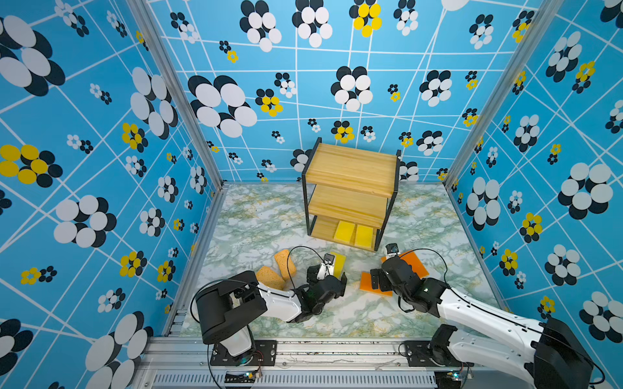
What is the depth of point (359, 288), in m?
0.885
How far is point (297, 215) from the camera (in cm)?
110.6
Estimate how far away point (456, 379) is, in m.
0.709
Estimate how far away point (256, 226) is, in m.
1.066
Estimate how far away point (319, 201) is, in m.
0.930
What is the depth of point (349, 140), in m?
1.089
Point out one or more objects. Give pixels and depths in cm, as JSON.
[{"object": "aluminium front rail frame", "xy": [303, 362], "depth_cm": 73.9}, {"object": "wooden three-tier shelf black frame", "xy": [341, 183], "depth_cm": 75.5}]
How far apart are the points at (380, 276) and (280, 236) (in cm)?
46.5
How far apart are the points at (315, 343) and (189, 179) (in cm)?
81.0
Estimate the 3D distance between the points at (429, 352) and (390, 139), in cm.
82.5
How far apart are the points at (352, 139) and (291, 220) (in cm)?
45.7
